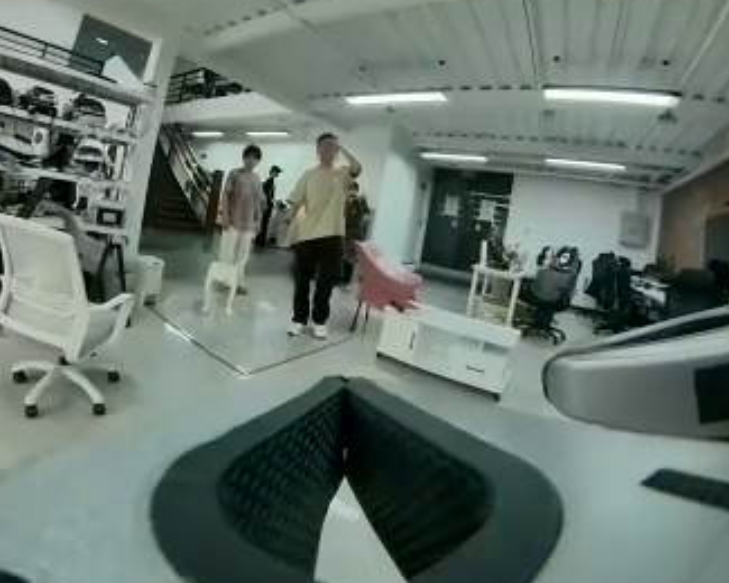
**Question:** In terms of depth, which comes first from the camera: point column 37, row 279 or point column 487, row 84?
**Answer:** point column 37, row 279

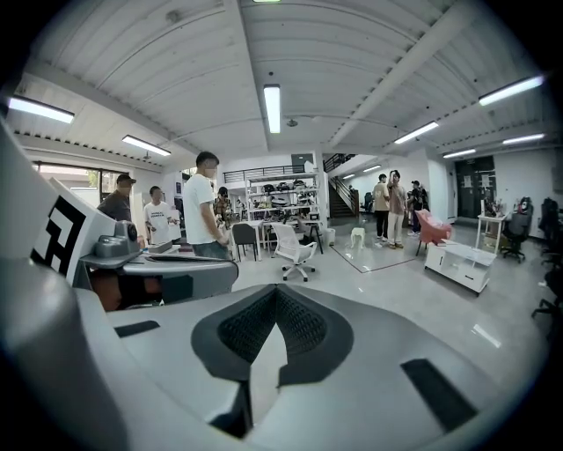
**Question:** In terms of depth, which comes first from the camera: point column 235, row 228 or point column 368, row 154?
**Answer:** point column 235, row 228

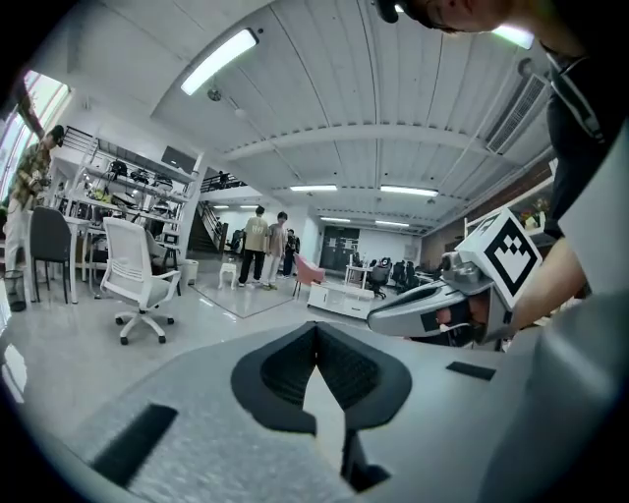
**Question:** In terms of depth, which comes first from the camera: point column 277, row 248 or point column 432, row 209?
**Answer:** point column 277, row 248

